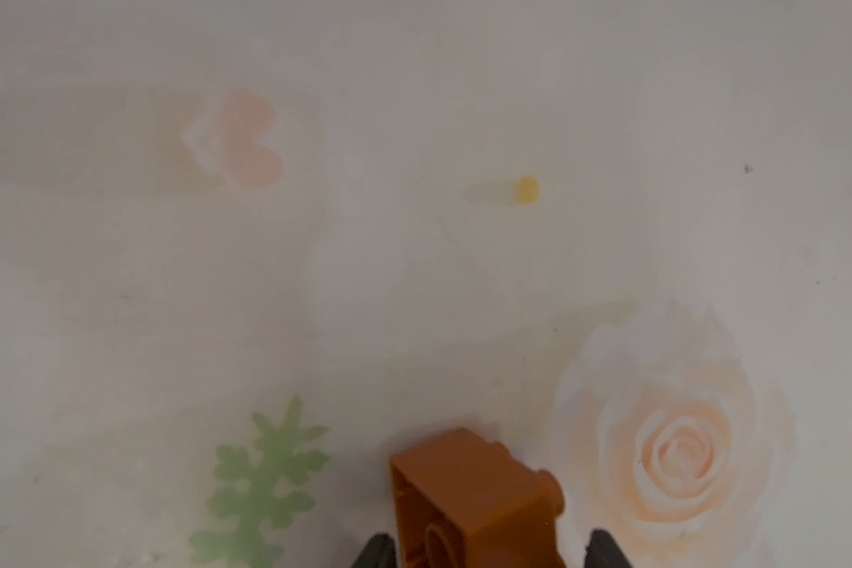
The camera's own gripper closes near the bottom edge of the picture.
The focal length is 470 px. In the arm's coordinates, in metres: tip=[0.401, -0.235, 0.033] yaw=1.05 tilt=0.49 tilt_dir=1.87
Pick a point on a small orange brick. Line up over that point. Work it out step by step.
Small orange brick: pixel (476, 506)
Spot straight below the gripper: (494, 561)
Error right in the picture ~ -0.007 m
Error up in the picture ~ 0.017 m
Picture right, in the arm's axes = (cos(yaw), sin(yaw)) = (cos(1.05), sin(1.05)) = (0.498, 0.867)
Picture up, in the arm's axes = (-sin(yaw), cos(yaw)) = (-0.867, 0.498)
Move = error right * picture right + error up * picture up = -0.007 * (0.498, 0.867) + 0.017 * (-0.867, 0.498) = (-0.018, 0.002) m
Goal = tip + move = (0.401, -0.235) + (-0.018, 0.002) = (0.383, -0.233) m
Length of the move = sqrt((-0.018)**2 + 0.002**2) = 0.018 m
Already lined up (within 0.02 m)? 0.018 < 0.02, so yes
